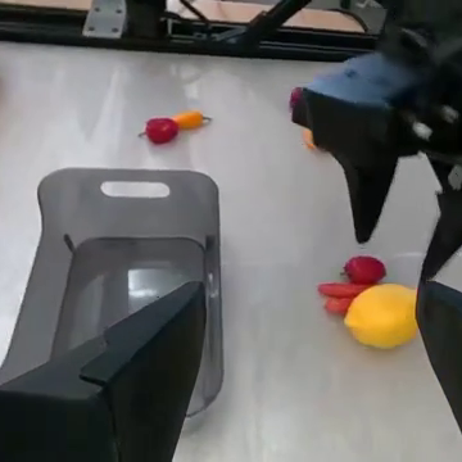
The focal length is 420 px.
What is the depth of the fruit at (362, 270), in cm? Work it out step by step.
Physical span ~ 3.8 cm
Opposite edges: (344, 270), (385, 270)
Span in pixels = 385 - 344 = 41 px
Distance = focal length * physical span / span in pixels = 420 * 3.8 / 41 = 38.9 cm
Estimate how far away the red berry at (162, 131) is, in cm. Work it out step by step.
Physical span ~ 3.7 cm
Opposite edges: (144, 131), (177, 131)
Span in pixels = 177 - 144 = 33 px
Distance = focal length * physical span / span in pixels = 420 * 3.7 / 33 = 47.1 cm
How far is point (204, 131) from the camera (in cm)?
49.9
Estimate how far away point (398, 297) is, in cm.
33.7
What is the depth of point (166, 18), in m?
0.590
